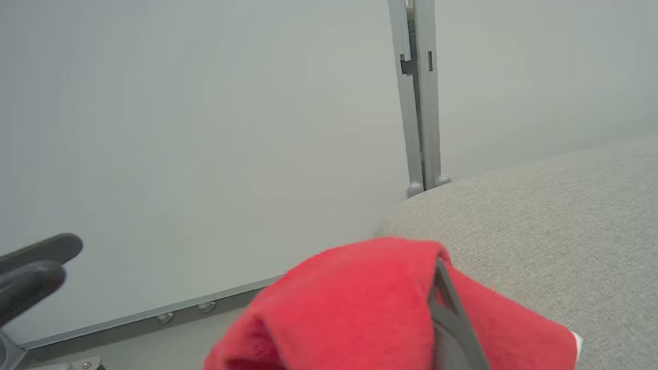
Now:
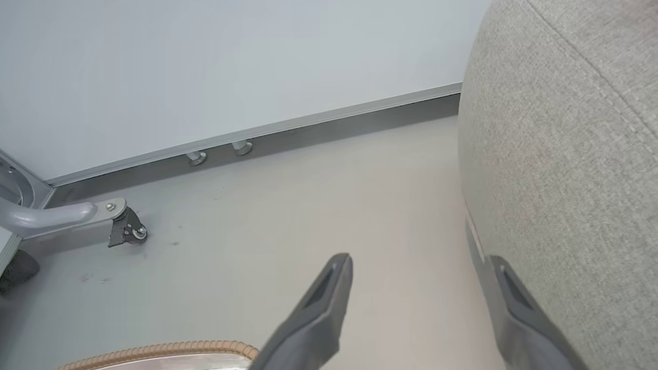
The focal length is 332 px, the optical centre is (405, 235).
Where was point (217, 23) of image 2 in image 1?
[204, 223]
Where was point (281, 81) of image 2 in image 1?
[247, 257]
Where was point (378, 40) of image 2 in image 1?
[320, 227]
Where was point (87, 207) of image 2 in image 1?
[64, 366]
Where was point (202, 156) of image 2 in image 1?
[170, 315]
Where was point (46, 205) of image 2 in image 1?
[15, 368]
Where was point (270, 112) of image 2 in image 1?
[236, 278]
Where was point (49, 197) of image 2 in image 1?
[19, 359]
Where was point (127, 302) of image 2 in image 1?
out of view
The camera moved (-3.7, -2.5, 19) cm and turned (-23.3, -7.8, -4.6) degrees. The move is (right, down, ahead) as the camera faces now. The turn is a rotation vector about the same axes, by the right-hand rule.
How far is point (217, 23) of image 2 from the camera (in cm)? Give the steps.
Match in image 1: (204, 223)
Lens distortion: too large to triangulate
Estimated depth: about 46.1 cm
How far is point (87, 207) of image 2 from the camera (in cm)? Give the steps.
Match in image 1: (64, 366)
Lens distortion: too large to triangulate
Estimated depth: about 54.8 cm
